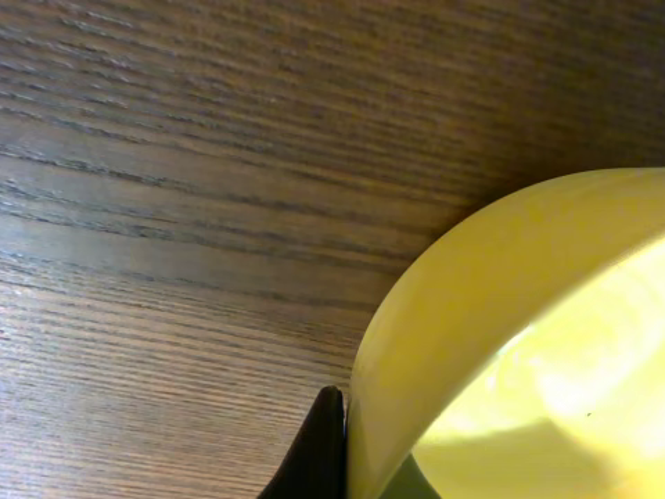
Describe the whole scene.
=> A yellow, rounded bowl-like object fills the lower right of the view, with its bright inside partly visible. It is over a dark brown surface with wood grain. A dark, pointed shape shows at the bottom edge, next to the yellow object.
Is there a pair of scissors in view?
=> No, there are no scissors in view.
Let me know the depth of the spot at x=31, y=297.
=> 0.098m
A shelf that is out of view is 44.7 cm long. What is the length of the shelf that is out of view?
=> The shelf is 44.7 cm long.
Check whether the spot at x=293, y=435 lies at a greater depth than the spot at x=355, y=178. True or false?
=> True
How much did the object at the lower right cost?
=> The photo can't tell us its price.
Does the yellow bowl seen at x=601, y=333 fall at a range of less than 0.2m from the camera? True or false?
=> True
